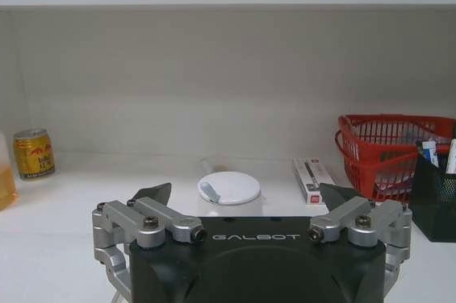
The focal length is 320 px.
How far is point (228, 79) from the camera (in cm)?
69.1
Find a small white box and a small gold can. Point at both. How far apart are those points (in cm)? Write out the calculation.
Small white box: at (310, 172), depth ≈ 62.4 cm
Small gold can: at (31, 143), depth ≈ 61.7 cm
Gap in the image plane ≈ 54.7 cm
Depth gap = 62.4 − 61.7 = 0.7 cm
Distance = √(gap in the image plane² + depth gap²) = √(54.7² + 0.7²) = 54.7 cm
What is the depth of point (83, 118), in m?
0.748
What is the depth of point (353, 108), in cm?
68.6
